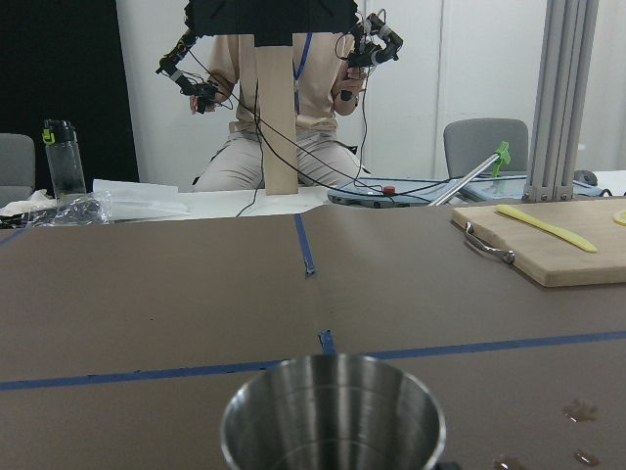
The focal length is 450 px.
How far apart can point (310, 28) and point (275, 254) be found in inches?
33.50

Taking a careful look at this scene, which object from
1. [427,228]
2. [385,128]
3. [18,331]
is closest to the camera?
[18,331]

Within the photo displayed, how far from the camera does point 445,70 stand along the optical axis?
2.530 m

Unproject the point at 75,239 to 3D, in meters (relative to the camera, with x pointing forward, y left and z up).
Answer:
(0.612, 0.320, -0.003)

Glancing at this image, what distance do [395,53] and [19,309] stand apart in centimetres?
113.2

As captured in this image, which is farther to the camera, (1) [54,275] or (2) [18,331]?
(1) [54,275]

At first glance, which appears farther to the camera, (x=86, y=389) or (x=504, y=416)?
(x=86, y=389)

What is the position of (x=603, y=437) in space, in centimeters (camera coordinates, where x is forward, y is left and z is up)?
(24.4, -15.7, -10.8)

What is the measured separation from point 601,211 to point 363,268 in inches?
13.92

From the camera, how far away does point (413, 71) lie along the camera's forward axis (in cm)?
251.5

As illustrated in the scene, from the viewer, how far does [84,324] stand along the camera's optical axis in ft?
1.263

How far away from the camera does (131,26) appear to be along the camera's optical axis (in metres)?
2.257

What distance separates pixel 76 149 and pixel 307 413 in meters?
1.141

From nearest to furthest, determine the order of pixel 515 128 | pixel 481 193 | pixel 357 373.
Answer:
pixel 357 373 → pixel 481 193 → pixel 515 128

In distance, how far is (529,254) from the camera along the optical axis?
0.459 meters

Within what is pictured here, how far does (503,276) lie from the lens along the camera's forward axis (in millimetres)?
450

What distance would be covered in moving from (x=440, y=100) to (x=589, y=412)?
2539 mm

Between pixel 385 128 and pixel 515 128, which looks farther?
pixel 385 128

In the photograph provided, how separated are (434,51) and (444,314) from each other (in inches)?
96.05

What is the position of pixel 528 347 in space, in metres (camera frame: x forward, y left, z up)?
(0.330, -0.156, -0.080)

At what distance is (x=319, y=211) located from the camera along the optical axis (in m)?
0.693

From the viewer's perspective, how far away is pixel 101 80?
7.274 ft

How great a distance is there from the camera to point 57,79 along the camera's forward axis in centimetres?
218.6
